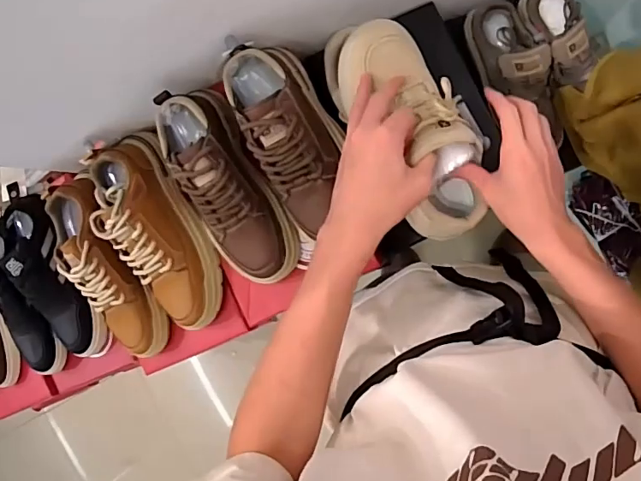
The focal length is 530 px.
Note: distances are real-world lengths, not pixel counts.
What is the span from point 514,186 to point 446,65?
288mm

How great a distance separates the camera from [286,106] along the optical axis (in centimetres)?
57.8

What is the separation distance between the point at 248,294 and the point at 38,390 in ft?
1.558

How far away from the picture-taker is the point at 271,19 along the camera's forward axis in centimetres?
63.2

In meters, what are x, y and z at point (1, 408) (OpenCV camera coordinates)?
(-0.669, 0.323, 0.890)

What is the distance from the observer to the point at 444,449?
335 millimetres

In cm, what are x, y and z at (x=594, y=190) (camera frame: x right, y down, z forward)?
(71.7, -13.6, 126.1)

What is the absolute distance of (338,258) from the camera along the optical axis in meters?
0.476

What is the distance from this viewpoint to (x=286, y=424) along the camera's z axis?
0.464 meters

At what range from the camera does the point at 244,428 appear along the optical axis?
46.8 cm

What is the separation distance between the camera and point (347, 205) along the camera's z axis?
1.611 feet

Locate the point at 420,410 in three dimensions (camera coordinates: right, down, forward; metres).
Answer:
(0.071, 0.128, 0.378)

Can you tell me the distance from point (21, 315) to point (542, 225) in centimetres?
78.1

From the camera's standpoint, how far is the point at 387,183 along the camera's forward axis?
47.6cm

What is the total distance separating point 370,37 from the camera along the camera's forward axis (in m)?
0.563

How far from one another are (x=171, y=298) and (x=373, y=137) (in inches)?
15.02
